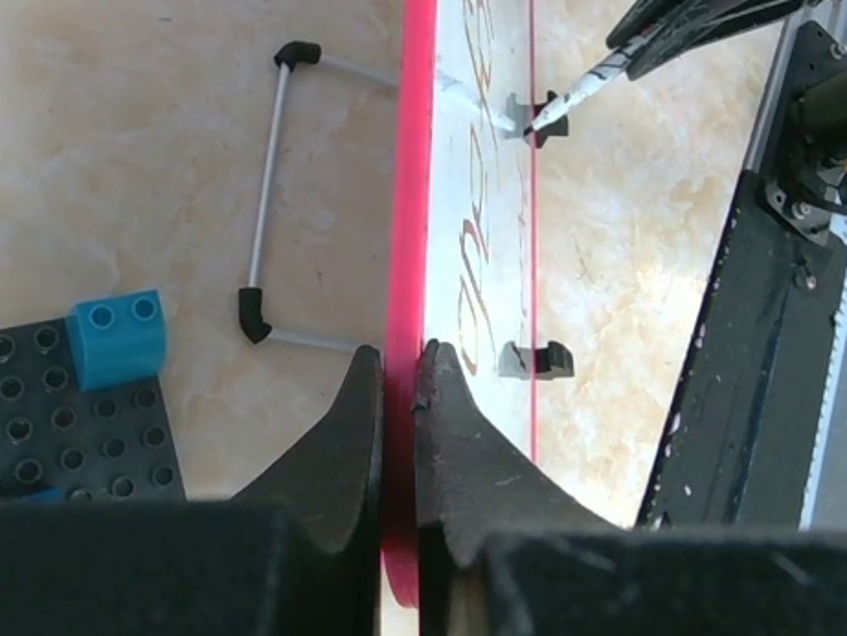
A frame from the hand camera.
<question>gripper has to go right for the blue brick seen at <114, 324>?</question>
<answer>No</answer>
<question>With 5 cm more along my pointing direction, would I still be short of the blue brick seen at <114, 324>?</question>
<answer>Yes</answer>
